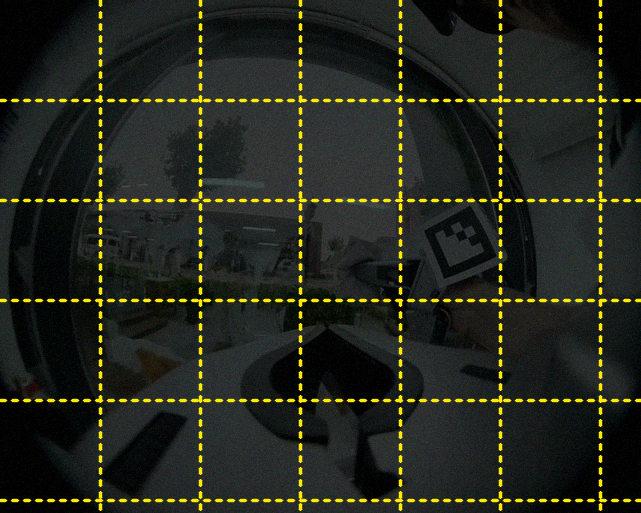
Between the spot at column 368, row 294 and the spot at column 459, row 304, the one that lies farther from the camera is the spot at column 368, row 294.
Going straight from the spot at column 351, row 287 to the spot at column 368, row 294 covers 2.8 centimeters.
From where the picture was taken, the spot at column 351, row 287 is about 22.2 centimeters away.
